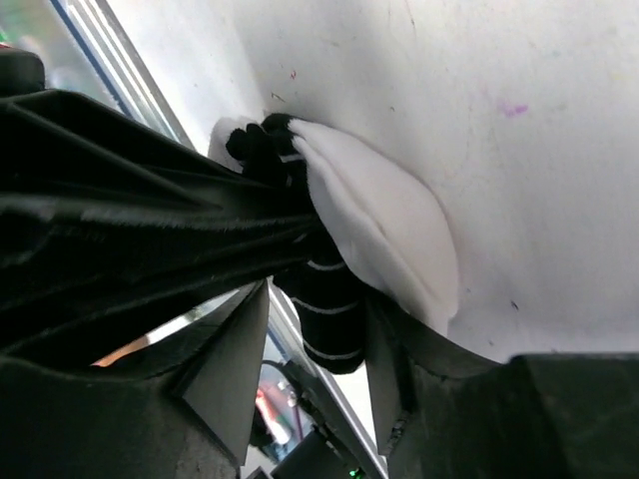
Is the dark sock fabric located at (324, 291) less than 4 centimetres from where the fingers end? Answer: yes
